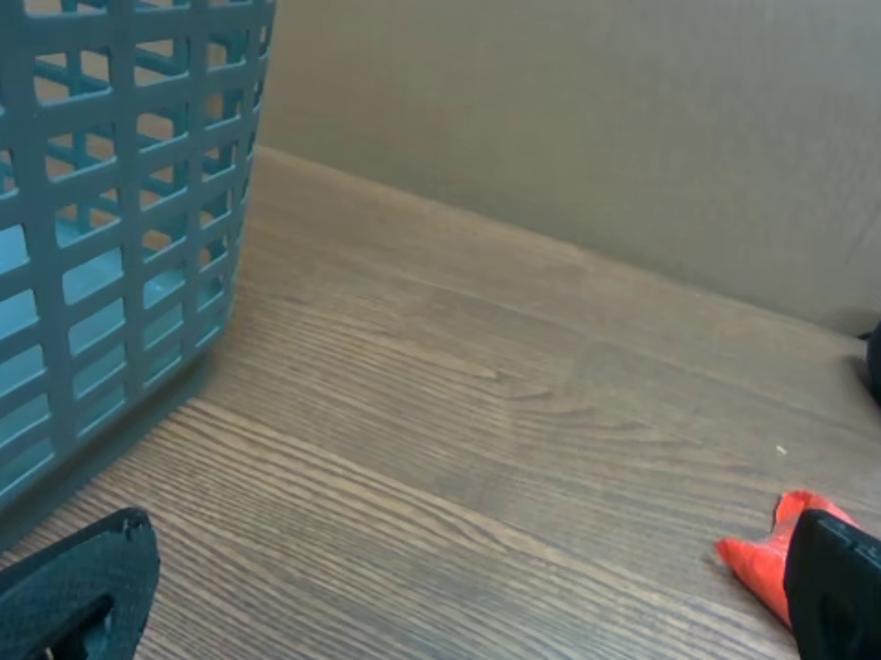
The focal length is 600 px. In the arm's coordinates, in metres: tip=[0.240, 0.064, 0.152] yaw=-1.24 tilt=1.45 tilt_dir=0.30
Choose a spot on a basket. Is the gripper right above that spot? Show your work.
Basket: at (65, 111)
Spot straight below the gripper: below the image
Error right in the image ≈ -0.121 m
Error up in the image ≈ 0.118 m
Image right, in the arm's axes = (cos(yaw), sin(yaw)) = (cos(-1.24), sin(-1.24)) = (0.325, -0.946)
Image up, in the arm's axes = (-sin(yaw), cos(yaw)) = (0.946, 0.325)
Move = error right × image right + error up × image up = -0.121 × (0.325, -0.946) + 0.118 × (0.946, 0.325) = (0.072, 0.153) m
New position = tip + move = (0.240, 0.064) + (0.072, 0.153) = (0.312, 0.217) m
Length of the move = √(0.072² + 0.153²) = 0.169 m
Lined up (within 0.02 m)? 0.169 ≥ 0.02, so no
